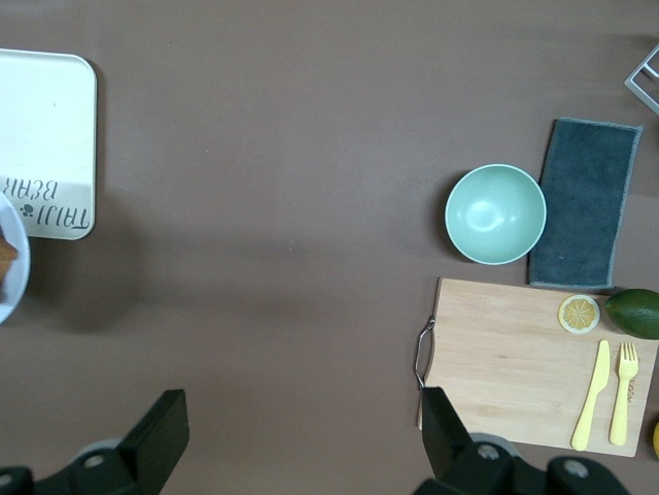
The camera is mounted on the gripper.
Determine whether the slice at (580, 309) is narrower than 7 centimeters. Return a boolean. true
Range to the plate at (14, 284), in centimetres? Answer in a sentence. The plate at (14, 284) lies at roughly 54.1 centimeters from the camera.
